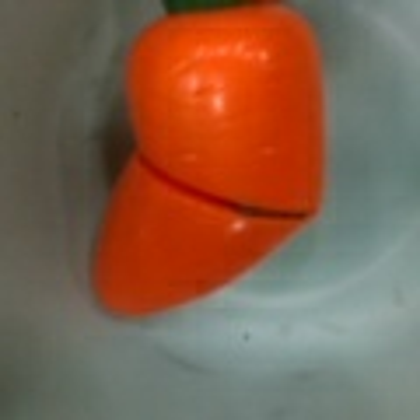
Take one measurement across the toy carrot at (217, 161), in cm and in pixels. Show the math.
Actual span ≈ 3.3 cm
Opposite edges: (139, 149), (319, 178)
Apparent span = √((319 − 139)² + (178 − 149)²) = 182 px
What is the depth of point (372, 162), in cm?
12.5
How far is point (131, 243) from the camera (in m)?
0.101
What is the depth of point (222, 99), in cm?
8.6
